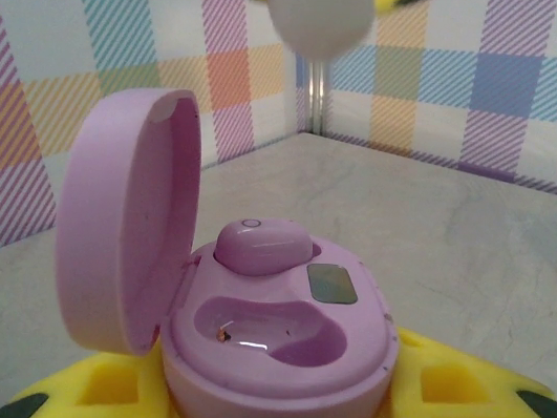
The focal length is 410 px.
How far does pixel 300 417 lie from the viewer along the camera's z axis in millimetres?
53

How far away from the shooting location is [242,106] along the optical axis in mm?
706

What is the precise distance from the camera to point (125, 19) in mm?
508

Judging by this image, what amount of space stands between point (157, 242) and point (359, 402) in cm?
5.2

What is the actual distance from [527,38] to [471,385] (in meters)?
0.66

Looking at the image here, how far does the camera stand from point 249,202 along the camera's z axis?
543 mm

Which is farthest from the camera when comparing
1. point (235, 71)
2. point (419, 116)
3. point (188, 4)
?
point (419, 116)

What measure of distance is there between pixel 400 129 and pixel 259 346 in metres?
0.74

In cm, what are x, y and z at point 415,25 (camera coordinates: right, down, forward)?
(22.6, -30.1, 66.4)

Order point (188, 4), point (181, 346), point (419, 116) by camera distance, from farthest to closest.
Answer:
point (419, 116) > point (188, 4) > point (181, 346)

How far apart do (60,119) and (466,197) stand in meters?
0.52

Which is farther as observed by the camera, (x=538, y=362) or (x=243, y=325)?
(x=538, y=362)

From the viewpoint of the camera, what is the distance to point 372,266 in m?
0.41

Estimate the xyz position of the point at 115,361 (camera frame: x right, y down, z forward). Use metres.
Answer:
(-0.026, 0.025, 0.067)

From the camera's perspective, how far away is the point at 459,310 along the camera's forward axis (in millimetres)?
353

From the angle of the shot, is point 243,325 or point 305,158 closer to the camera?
point 243,325

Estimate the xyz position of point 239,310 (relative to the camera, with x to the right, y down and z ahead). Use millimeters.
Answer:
(-7, 17, 71)

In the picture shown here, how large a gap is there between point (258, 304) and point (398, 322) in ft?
0.98

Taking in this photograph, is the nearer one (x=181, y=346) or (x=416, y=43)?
(x=181, y=346)

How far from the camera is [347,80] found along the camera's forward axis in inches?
30.89

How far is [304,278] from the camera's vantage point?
0.08m

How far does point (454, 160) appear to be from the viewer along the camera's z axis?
0.70 m

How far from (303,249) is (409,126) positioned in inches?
27.87
